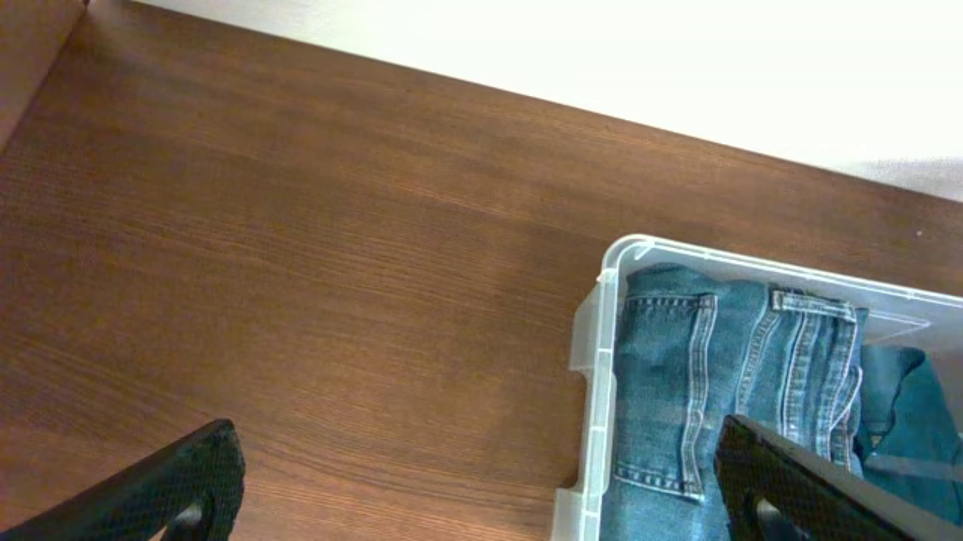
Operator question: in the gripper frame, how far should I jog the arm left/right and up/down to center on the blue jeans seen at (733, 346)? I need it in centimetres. Shift 18.2 cm right and 13.2 cm down.
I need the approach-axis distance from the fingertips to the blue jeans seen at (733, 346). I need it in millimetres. Estimated 223 mm.
